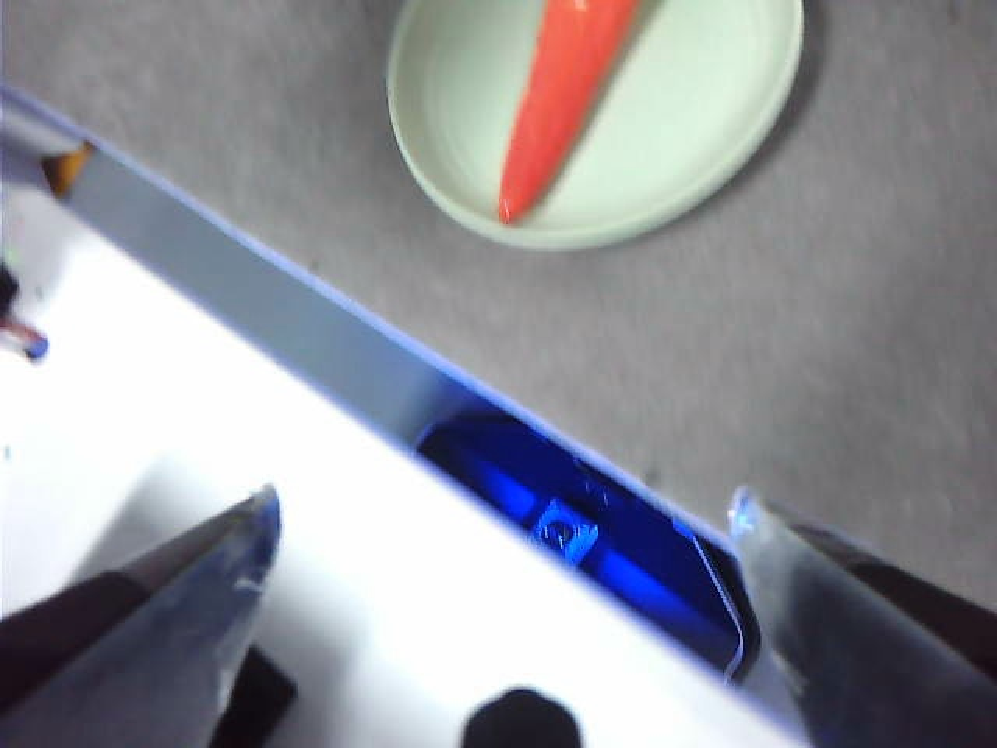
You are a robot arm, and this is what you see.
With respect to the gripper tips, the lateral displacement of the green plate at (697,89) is 9 cm to the right.
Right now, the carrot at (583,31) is 28 cm from the gripper tips.
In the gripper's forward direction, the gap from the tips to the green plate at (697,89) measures 25 cm.
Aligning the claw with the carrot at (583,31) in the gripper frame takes 4 cm to the right and 10 cm up.
